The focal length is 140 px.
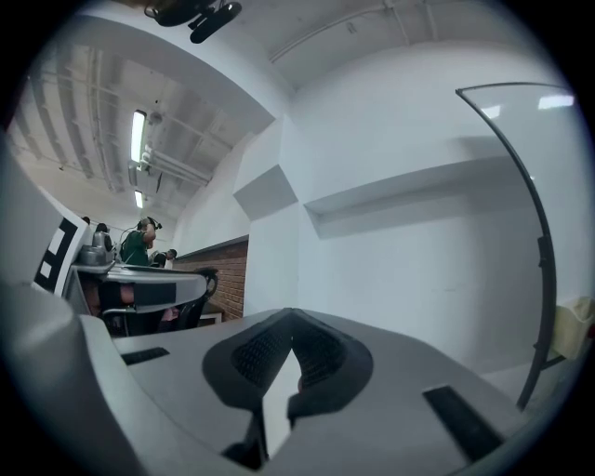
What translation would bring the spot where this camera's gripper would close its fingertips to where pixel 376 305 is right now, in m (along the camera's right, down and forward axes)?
(0.351, 0.229, 0.410)

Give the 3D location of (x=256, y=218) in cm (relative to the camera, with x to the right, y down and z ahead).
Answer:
(-25.5, -13.5, 86.8)

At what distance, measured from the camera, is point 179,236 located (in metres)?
3.075

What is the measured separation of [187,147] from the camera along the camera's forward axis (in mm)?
1909

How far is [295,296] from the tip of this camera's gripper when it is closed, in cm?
47.9

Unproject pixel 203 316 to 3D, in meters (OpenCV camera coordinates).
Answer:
(-0.851, 0.708, 1.049)

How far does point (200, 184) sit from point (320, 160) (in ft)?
8.644

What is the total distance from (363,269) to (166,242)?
19.940 ft

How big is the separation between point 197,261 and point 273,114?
2301mm

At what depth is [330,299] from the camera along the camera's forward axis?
0.648m

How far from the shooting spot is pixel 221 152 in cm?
201.0

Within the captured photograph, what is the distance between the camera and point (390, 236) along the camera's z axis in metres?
0.548

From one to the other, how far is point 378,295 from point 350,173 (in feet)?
1.776

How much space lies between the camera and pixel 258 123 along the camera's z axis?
2.654 ft

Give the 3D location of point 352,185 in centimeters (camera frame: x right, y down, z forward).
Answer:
(23.7, -22.6, 54.3)

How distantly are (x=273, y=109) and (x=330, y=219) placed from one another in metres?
0.893

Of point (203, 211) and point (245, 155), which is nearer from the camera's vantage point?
point (245, 155)

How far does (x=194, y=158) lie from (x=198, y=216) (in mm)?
1131

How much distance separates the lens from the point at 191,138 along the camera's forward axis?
1.753 meters

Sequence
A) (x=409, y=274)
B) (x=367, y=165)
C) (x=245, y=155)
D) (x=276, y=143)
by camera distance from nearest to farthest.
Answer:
(x=409, y=274)
(x=367, y=165)
(x=276, y=143)
(x=245, y=155)

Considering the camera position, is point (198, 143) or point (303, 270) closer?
point (303, 270)

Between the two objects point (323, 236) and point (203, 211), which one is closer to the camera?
point (323, 236)

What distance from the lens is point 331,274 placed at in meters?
0.678

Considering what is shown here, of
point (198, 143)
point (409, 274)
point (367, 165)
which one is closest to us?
point (409, 274)

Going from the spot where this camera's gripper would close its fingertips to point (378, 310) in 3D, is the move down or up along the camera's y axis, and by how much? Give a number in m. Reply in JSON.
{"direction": "down", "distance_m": 0.251}

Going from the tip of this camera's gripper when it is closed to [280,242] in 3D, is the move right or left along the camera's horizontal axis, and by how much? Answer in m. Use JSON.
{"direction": "left", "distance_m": 0.071}

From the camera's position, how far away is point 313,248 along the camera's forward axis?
0.699 m
